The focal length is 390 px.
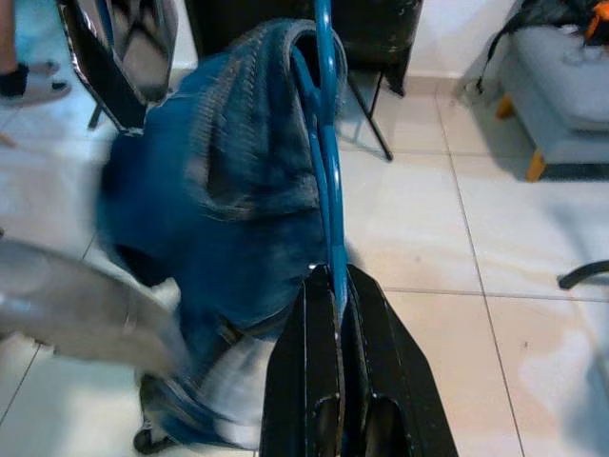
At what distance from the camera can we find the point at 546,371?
847 millimetres

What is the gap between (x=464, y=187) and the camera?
1.175 metres

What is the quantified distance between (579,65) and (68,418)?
1446mm

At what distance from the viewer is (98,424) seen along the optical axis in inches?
32.04

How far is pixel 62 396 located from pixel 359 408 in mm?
1010

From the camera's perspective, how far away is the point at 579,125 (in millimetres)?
919

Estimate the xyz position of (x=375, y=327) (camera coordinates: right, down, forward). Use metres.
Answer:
(0.015, 0.022, 0.078)

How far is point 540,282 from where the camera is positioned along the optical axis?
38.44 inches

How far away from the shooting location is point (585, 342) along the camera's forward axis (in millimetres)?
882

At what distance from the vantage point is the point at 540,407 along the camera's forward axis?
80.4 cm

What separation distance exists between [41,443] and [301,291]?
3.257 feet

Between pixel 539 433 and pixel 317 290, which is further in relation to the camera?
pixel 539 433

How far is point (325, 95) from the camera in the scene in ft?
0.332

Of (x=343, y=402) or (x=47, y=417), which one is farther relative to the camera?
(x=47, y=417)

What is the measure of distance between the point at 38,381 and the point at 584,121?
54.65 inches

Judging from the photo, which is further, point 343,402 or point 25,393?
point 25,393

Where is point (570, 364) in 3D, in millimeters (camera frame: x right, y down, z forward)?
(594, 317, 855)
